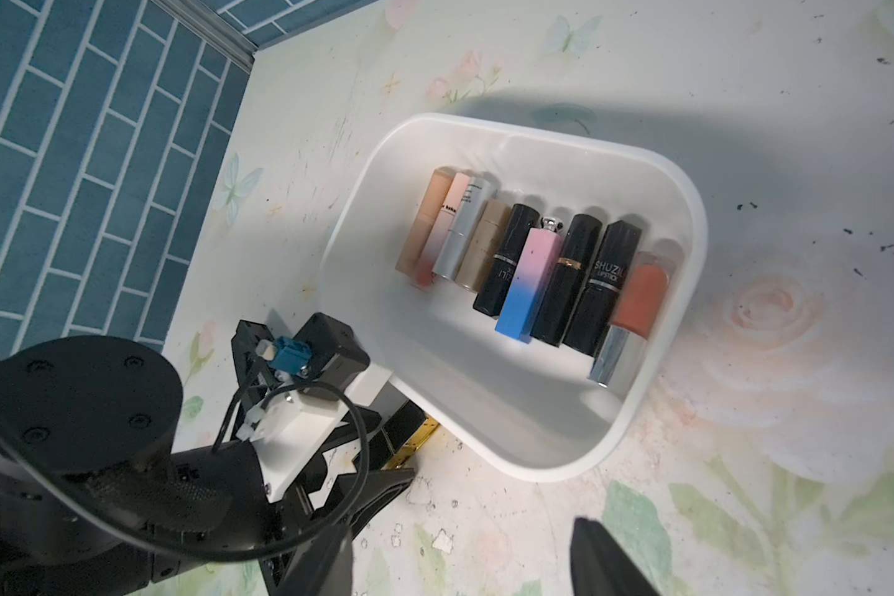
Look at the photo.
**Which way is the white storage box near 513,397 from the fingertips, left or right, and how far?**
right: 4.1 cm

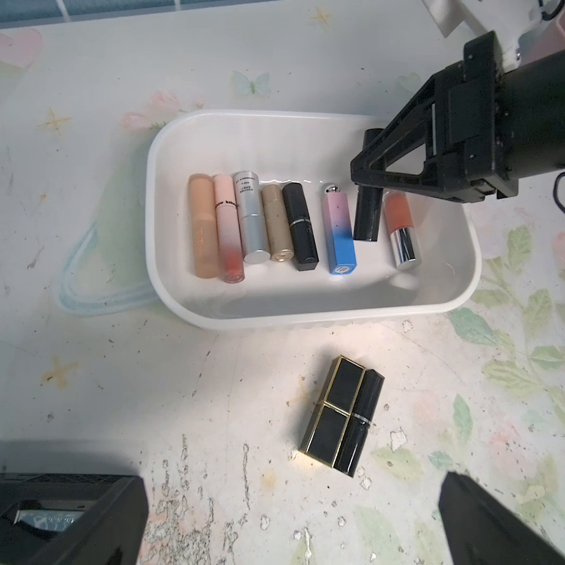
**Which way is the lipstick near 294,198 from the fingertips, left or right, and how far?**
right: 0.2 cm

